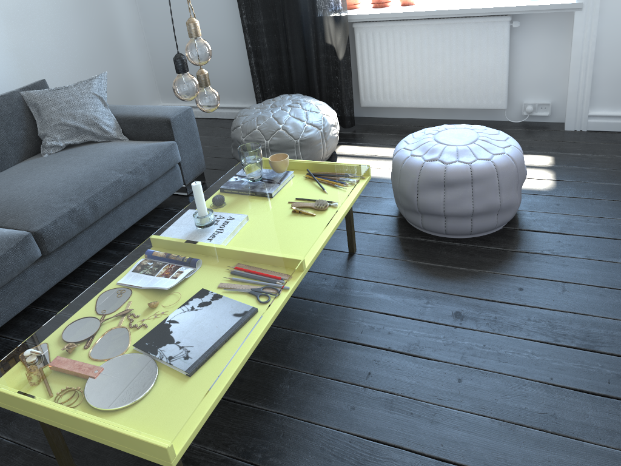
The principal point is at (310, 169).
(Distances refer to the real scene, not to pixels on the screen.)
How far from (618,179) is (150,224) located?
7.92ft

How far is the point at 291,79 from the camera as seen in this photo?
3776 millimetres

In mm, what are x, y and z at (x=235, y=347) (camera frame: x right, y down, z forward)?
(-1476, 3507, 10521)

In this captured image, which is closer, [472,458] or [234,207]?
[472,458]

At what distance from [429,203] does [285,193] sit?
9.53m

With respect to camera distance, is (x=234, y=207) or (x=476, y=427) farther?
(x=234, y=207)

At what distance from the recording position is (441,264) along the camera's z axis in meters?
2.22

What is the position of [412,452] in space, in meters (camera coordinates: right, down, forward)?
(0.28, 0.78, 1.47)

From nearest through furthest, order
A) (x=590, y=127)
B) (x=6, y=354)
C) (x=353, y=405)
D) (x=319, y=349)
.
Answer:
(x=353, y=405) < (x=319, y=349) < (x=6, y=354) < (x=590, y=127)

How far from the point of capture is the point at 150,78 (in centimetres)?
440

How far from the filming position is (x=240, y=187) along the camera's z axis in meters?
12.1

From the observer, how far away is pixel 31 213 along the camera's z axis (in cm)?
225

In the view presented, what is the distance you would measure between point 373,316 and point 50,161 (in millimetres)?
1868

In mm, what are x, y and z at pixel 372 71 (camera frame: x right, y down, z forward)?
(430, -677, 3693)

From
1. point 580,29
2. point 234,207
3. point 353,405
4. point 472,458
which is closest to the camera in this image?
point 472,458

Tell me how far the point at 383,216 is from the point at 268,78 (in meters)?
1.63

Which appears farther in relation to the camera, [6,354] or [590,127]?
[590,127]

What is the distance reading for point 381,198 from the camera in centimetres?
280

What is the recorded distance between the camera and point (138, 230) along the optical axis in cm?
279

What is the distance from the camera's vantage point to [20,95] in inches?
115

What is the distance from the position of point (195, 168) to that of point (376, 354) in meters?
1.71

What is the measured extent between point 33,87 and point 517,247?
2.66 metres

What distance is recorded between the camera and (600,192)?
2.59 metres
